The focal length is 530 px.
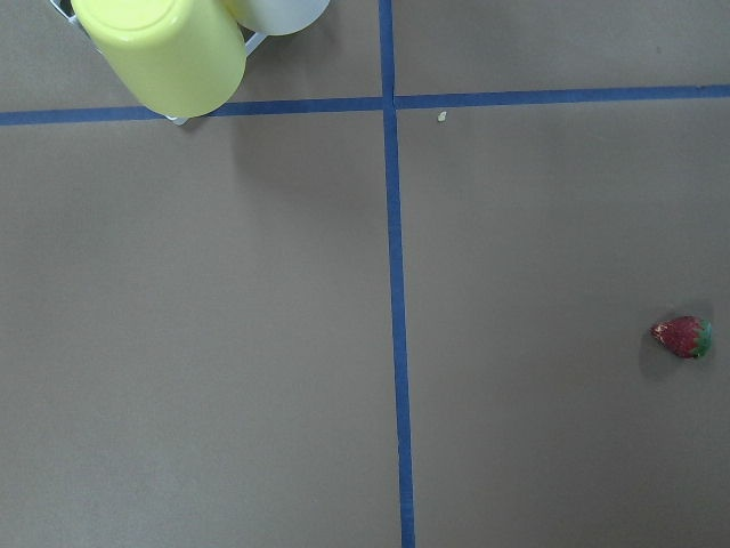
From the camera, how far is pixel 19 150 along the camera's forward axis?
15.46 inches

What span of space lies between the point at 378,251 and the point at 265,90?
14.6 cm

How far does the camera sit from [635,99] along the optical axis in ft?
1.306

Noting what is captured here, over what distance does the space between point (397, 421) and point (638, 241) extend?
22.6 centimetres

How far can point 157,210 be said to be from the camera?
394mm

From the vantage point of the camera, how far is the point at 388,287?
0.397 metres

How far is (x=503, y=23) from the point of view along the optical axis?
1.300ft

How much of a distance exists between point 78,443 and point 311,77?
1.064 ft

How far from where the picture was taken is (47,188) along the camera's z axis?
393 mm

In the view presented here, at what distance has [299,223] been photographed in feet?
1.299

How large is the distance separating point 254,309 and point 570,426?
25.3 cm

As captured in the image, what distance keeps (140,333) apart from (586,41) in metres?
0.399

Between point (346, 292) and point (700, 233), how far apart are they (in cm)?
27.1

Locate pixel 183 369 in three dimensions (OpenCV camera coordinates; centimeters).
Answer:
(-13.6, 6.9, 39.6)

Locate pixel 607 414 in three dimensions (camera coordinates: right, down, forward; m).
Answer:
(0.182, 0.104, 0.400)

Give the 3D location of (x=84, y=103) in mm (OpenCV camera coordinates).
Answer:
(-208, -129, 393)

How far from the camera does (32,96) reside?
393 mm

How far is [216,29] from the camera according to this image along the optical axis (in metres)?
0.268
